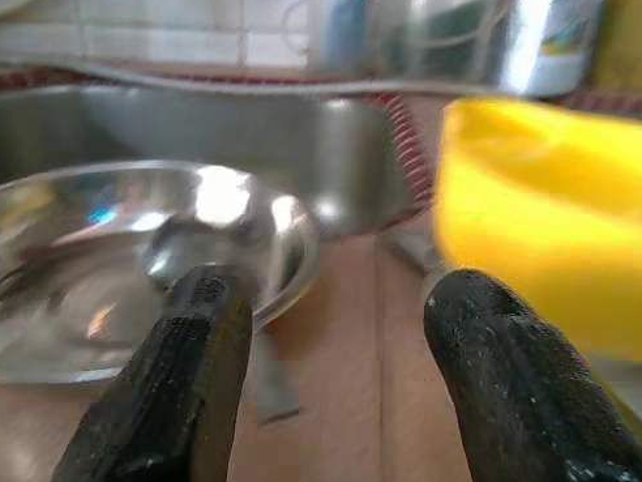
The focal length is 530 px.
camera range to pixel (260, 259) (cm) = 21.2
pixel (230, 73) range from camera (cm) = 56.7
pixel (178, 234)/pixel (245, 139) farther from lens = pixel (245, 139)
